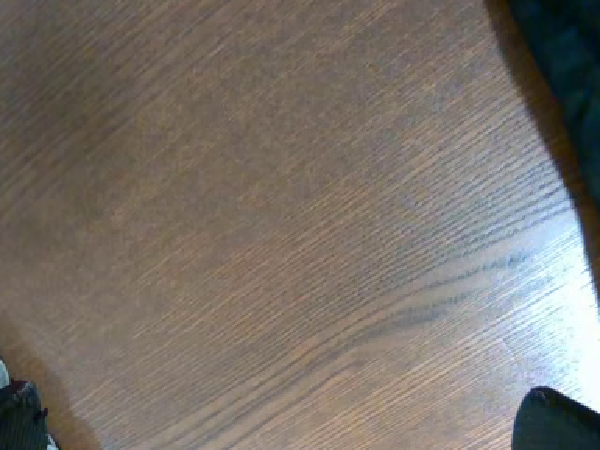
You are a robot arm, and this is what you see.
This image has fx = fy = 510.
How far is pixel (186, 112) located from pixel (215, 179)? Measure in centimeters. Answer in a sentence.
Answer:
My estimate is 3.6 centimetres.
How far is pixel (159, 209) to pixel (142, 167)? Measure in centimeters. Tell me briefly.
Answer:
Looks like 2.3 centimetres.
From the camera, how far is pixel (395, 195)? Measure in centimeters. Tell me briefly.
Answer:
Roughly 25.2 centimetres from the viewpoint.
i need the depth for pixel (159, 209)
Measure in centimeters. Tell me briefly.
Answer:
Estimated at 25.9 centimetres.
What depth does the camera see pixel (215, 179) at? Measure in centimeters. Tell me briefly.
Answer:
Around 25.5 centimetres.
Quick one: depth of pixel (97, 439)? Measure in centimeters. Tell me briefly.
Answer:
About 28.3 centimetres.
how far is pixel (97, 439) from pixel (578, 363) in real life
Measure in centimeters. Tell me briefly.
Answer:
26.3 centimetres
